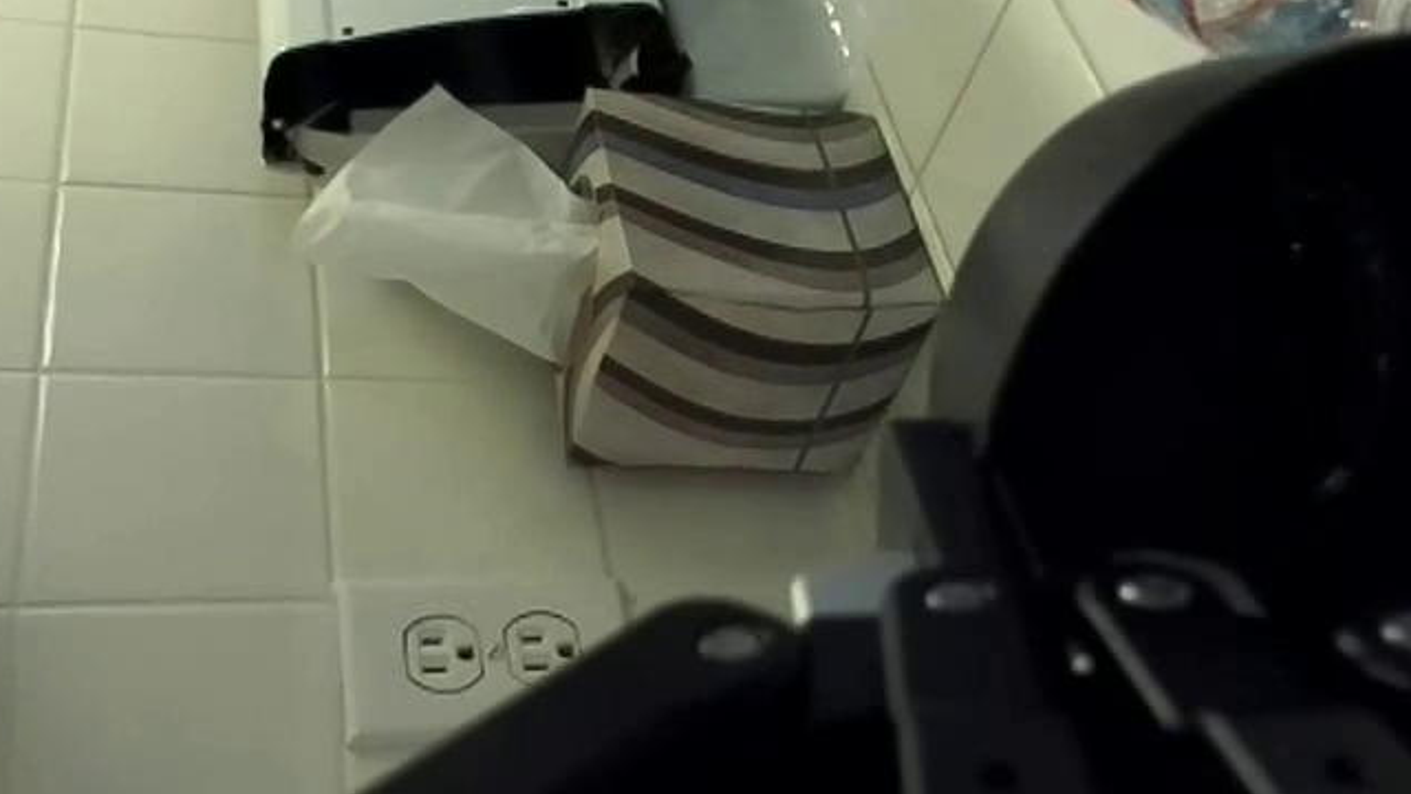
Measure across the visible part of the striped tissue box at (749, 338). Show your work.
True size ≈ 14.8 cm
Edge pixels: (745, 466), (758, 111)
Apparent size = √((758 - 745)² + (466 - 111)²) = 355 px
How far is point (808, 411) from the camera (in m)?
0.666
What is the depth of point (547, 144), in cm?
69.7
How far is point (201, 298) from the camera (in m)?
0.692
